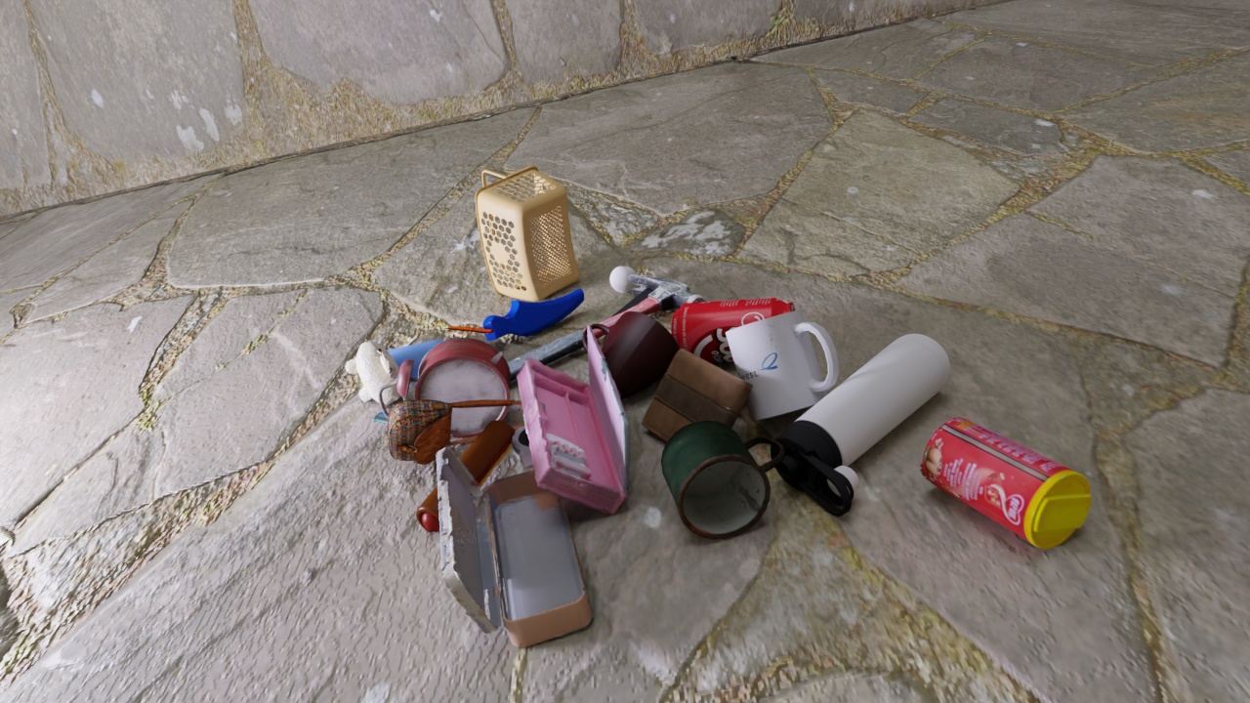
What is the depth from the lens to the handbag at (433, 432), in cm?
101.7
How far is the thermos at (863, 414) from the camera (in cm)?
87.4
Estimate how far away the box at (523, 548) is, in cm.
81.1
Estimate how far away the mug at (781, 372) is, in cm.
92.3
